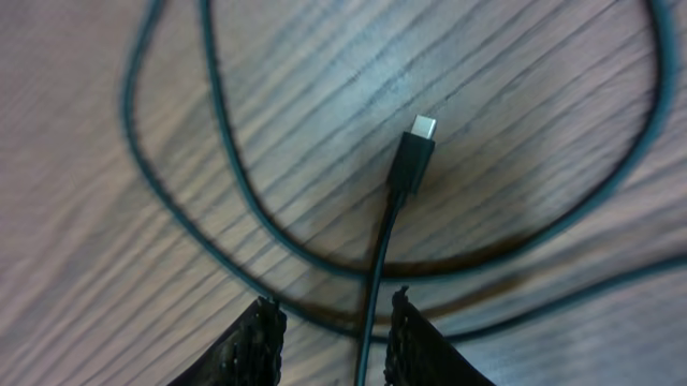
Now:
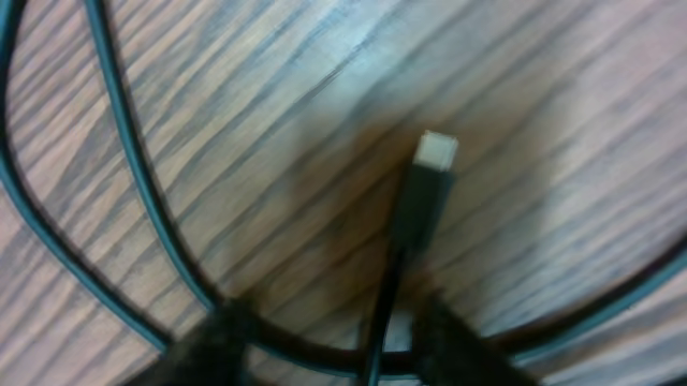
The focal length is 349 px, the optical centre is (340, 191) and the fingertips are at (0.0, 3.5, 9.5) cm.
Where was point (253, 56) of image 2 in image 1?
[303, 64]
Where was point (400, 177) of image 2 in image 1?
[400, 143]
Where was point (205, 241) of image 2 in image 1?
[266, 187]
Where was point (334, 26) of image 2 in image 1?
[356, 44]
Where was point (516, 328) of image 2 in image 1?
[471, 254]
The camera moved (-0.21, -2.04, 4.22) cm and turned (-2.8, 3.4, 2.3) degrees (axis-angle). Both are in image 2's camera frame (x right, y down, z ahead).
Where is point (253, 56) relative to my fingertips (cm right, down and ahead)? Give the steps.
Same point in image 1: (303, 64)
Lens distortion: small
Without the rotation = (303, 64) rotated by (2.8, -3.4, -2.3) degrees = (275, 45)
Disparity in x = 275 - 253 = 22 px
Pixels from centre = 275 - 340 = -65 px
Depth = (focal length · move right - pixels from centre · move ahead) / disparity = (349 · (-0.21) - (-65) · 4.22) / 22 = (-73.29 - (-274.3)) / 22 = 201.01 / 22 = 9.1 cm
Right of the camera = (x - centre x) · depth / focal length = (253 - 340) · 9.1 / 349 = -2.3 cm
Down from the camera = (y - centre y) · depth / focal length = (56 - 191) · 9.1 / 349 = -3.5 cm
From the fingertips = (right, down, depth) - fingertips = (-2.3, -3.5, 9.1) - (0.0, 3.5, 9.5) = (-2.3, -7.0, -0.4) cm
If I closed now, would that point be between the fingertips? no
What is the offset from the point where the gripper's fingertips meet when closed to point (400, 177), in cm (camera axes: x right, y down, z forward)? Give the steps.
Same point in image 1: (400, 143)
Lens distortion: small
Without the rotation = (400, 143) rotated by (2.8, -3.4, -2.3) degrees = (377, 124)
Disparity in y = 124 - 177 = -53 px
Pixels from centre = 124 - 191 = -67 px
Depth = (focal length · move down - pixels from centre · move ahead) / disparity = (349 · (-2.04) - (-67) · 4.22) / (-53) = (-711.96 - (-282.74)) / (-53) = -429.22 / (-53) = 8.1 cm
Right of the camera = (x - centre x) · depth / focal length = (400 - 340) · 8.1 / 349 = 1.4 cm
Down from the camera = (y - centre y) · depth / focal length = (177 - 191) · 8.1 / 349 = -0.3 cm
From the fingertips = (right, down, depth) - fingertips = (1.4, -0.3, 8.1) - (0.0, 3.5, 9.5) = (1.4, -3.8, -1.4) cm
If I closed now, would that point be between the fingertips? no
